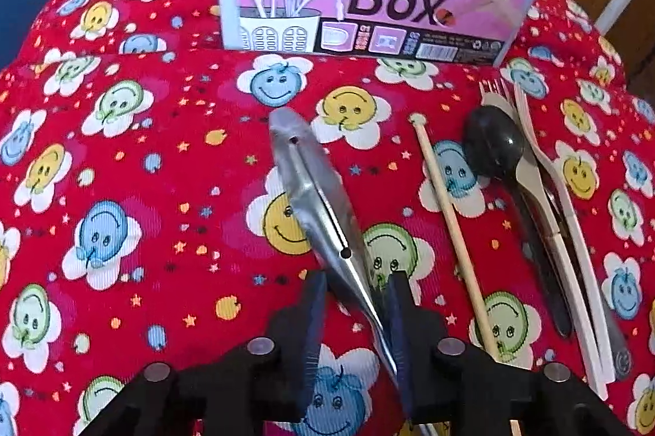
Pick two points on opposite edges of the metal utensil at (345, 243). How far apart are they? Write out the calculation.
Real size: about 1.8 cm
Edges: (316, 256), (362, 236)
Size in pixels = sqrt((362 - 316)^2 + (256 - 236)^2) = 50 px
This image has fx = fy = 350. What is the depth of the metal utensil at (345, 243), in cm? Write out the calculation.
Depth = focal length * real size / size in pixels = 350 * 1.8 / 50 = 12.6 cm
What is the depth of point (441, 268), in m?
0.135
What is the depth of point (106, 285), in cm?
10.6
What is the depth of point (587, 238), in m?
0.156
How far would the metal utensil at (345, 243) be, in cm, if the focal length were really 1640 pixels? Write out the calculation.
Depth = focal length * real size / size in pixels = 1640 * 1.8 / 50 = 59.0 cm
